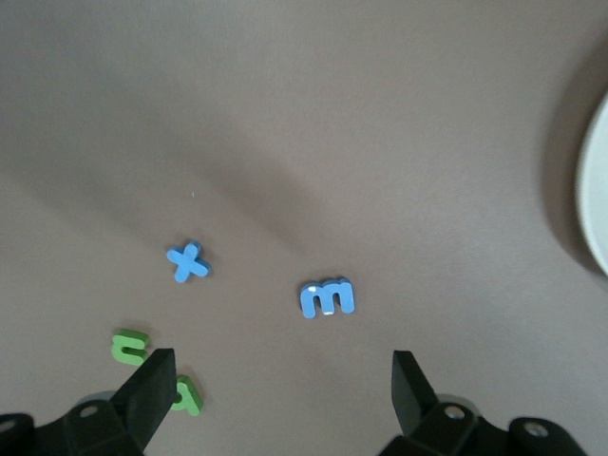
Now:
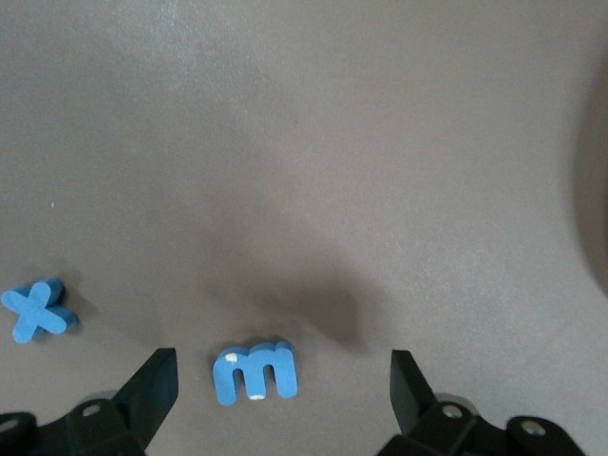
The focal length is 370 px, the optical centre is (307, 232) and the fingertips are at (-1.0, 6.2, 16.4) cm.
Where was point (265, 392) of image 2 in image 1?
[334, 310]
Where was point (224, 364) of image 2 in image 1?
[307, 293]
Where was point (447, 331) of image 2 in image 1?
[453, 269]
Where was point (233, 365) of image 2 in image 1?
[313, 293]
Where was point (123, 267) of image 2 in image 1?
[239, 233]
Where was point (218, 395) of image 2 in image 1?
[304, 313]
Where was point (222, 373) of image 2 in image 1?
[306, 299]
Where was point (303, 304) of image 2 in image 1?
[356, 254]
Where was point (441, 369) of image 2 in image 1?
[447, 294]
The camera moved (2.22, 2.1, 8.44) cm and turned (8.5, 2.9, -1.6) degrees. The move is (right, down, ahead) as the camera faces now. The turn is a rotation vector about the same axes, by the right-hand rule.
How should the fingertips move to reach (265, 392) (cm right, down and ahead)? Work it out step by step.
Same point in image 1: (334, 310)
Lens distortion: small
Without the rotation = (334, 310) rotated by (-8.5, -2.9, 1.6) degrees = (313, 370)
Shift in x = 313 − 265 = 48 px
Pixels from centre = 313 − 307 = 6 px
Depth = (focal length × move right − pixels from centre × move ahead) ÷ shift = (370 × 2.22 − 6 × 8.44) ÷ 48 = (821.4 − 50.64) ÷ 48 = 770.76 ÷ 48 = 16.1 cm
Right of the camera = (x − centre x) × depth ÷ focal length = (265 − 307) × 16.1 ÷ 370 = -1.8 cm
Down from the camera = (y − centre y) × depth ÷ focal length = (392 − 232) × 16.1 ÷ 370 = 7.0 cm
From the fingertips = (right, down, depth) − fingertips = (-1.8, 7.0, 16.1) − (-1.0, 6.2, 16.4) = (-0.8, 0.8, -0.3) cm
Between the fingers? yes
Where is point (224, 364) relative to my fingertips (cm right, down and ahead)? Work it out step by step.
Same point in image 1: (307, 293)
Lens distortion: small
Without the rotation = (307, 293) rotated by (-8.5, -2.9, 1.6) degrees = (285, 351)
Shift in x = 285 − 224 = 61 px
Pixels from centre = 285 − 307 = -22 px
Depth = (focal length × move right − pixels from centre × move ahead) ÷ shift = (370 × 2.22 − (-22) × 8.44) ÷ 61 = (821.4 − (-185.68)) ÷ 61 = 1007.08 ÷ 61 = 16.5 cm
Right of the camera = (x − centre x) × depth ÷ focal length = (224 − 307) × 16.5 ÷ 370 = -3.7 cm
Down from the camera = (y − centre y) × depth ÷ focal length = (364 − 232) × 16.5 ÷ 370 = 5.9 cm
From the fingertips = (right, down, depth) − fingertips = (-3.7, 5.9, 16.5) − (-1.0, 6.2, 16.4) = (-2.7, -0.3, 0.1) cm
Between the fingers? maybe
